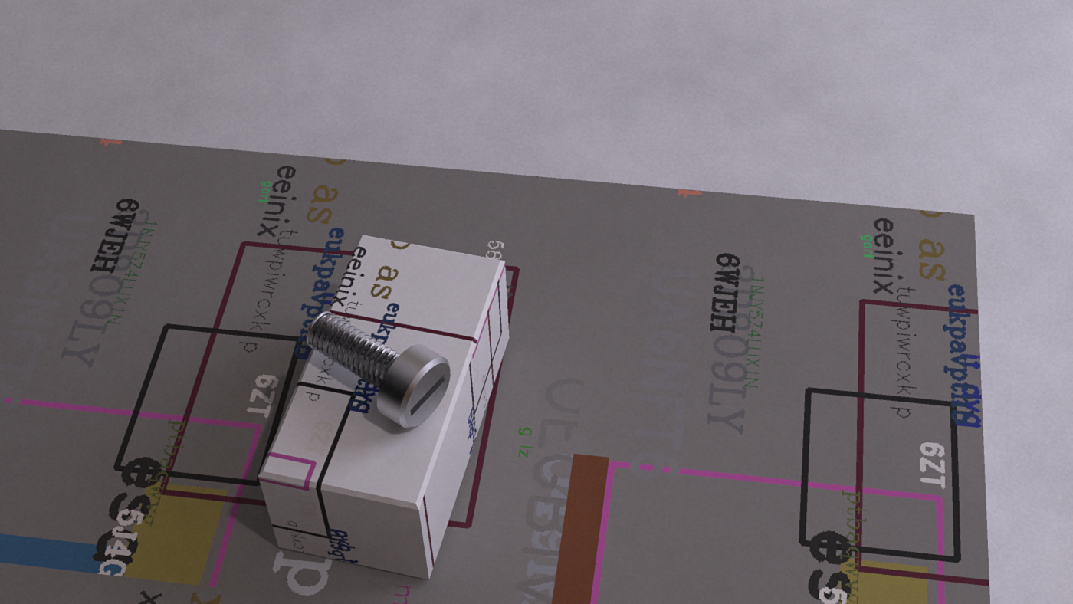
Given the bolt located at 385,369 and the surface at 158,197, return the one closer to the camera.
the bolt located at 385,369

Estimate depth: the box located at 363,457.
about 304 mm

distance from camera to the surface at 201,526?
about 327 mm

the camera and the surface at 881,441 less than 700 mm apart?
yes

